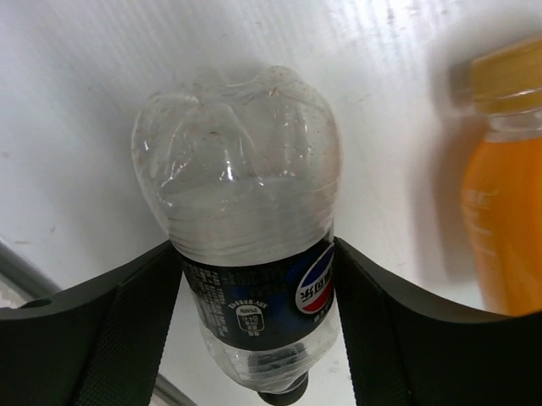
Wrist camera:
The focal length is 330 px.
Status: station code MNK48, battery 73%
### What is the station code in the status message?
MNK48

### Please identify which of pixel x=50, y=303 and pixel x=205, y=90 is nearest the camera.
Of pixel x=50, y=303 and pixel x=205, y=90, the one in front from the camera's view is pixel x=50, y=303.

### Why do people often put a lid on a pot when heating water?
A lid traps heat, so the water boils sooner.

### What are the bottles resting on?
A pale, whitish surface

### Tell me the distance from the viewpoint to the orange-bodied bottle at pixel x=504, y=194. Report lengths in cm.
The depth of the orange-bodied bottle at pixel x=504, y=194 is 10.5 centimetres.

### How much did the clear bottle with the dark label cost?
Can't tell from the photo

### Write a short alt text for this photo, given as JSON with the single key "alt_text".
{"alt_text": "Two plastic bottles on a pale surface, one of them between dark gripper fingers"}

